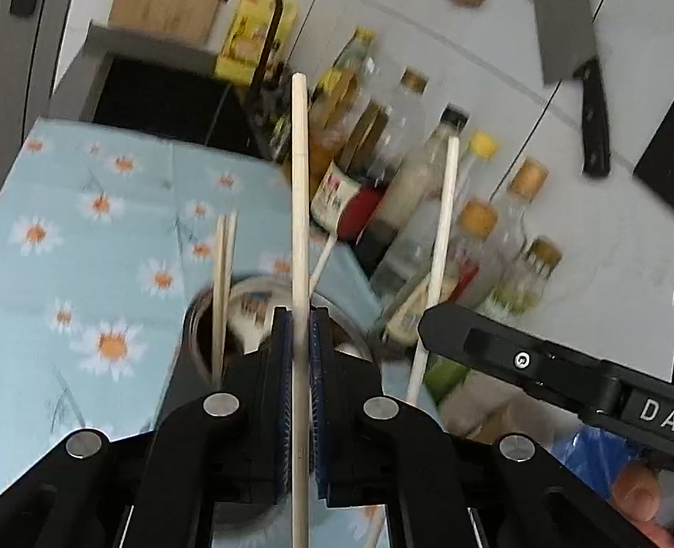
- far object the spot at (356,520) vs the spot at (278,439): The spot at (356,520)
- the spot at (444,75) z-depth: 57.3 cm
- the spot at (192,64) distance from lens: 93.7 cm
